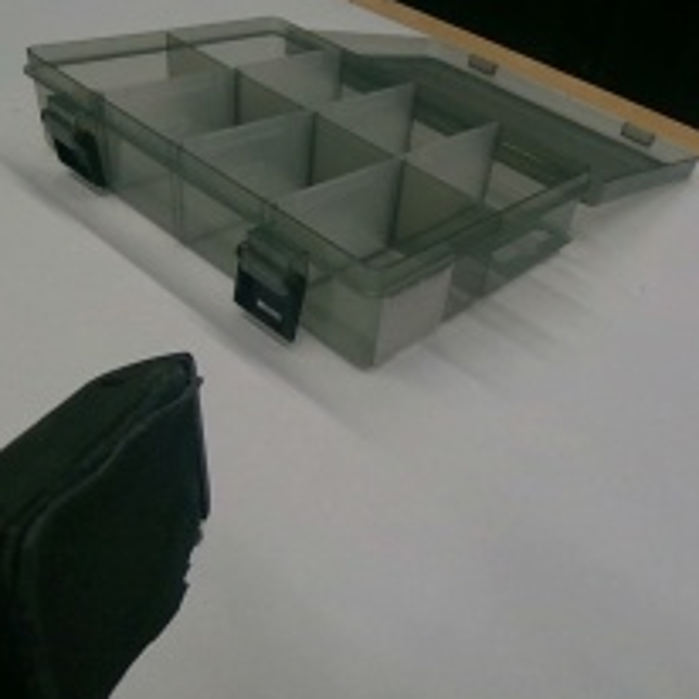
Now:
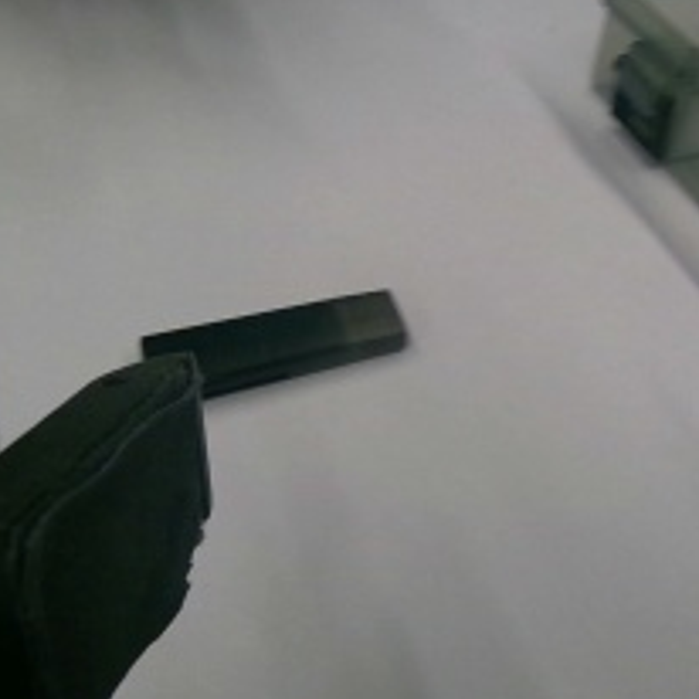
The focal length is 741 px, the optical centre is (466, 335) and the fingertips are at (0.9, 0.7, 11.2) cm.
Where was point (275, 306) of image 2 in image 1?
out of view
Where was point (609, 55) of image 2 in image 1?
[40, 114]
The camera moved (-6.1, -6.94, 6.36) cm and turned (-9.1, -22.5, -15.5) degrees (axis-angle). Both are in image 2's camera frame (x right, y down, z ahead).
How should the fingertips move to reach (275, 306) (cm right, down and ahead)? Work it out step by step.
Match in image 1: out of view, so can't triangulate
Depth by eye ≈ 19.3 cm
Right of the camera = (x − centre x) × depth ÷ focal length = (275 − 466) × 19.3 ÷ 741 = -5.0 cm
Down from the camera = (y − centre y) × depth ÷ focal length = (306 − 335) × 19.3 ÷ 741 = -0.8 cm
Offset = (right, down, depth) − fingertips = (-5.0, -0.8, 19.3) − (0.9, 0.7, 11.2) = (-5.9, -1.5, 8.1) cm
Would the fingertips close on that exact spot? no
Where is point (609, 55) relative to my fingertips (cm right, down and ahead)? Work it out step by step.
Match in image 1: (40, 114)
Lens distortion: small
Corrected for the turn = (40, 114) rotated by (9.1, 22.5, 15.5) degrees = (434, -52)
Shift in x = 434 − 609 = -175 px
Pixels from centre = 434 − 466 = -32 px
Depth = (focal length × move right − pixels from centre × move ahead) ÷ shift = (741 × (-6.1) − (-32) × 6.36) ÷ (-175) = (-4520.1 − (-203.52)) ÷ (-175) = -4316.58 ÷ (-175) = 24.7 cm
Right of the camera = (x − centre x) × depth ÷ focal length = (609 − 466) × 24.7 ÷ 741 = 4.8 cm
Down from the camera = (y − centre y) × depth ÷ focal length = (55 − 335) × 24.7 ÷ 741 = -9.3 cm
Offset = (right, down, depth) − fingertips = (4.8, -9.3, 24.7) − (0.9, 0.7, 11.2) = (3.9, -10.0, 13.5) cm
Would the fingertips close on that exact spot? no
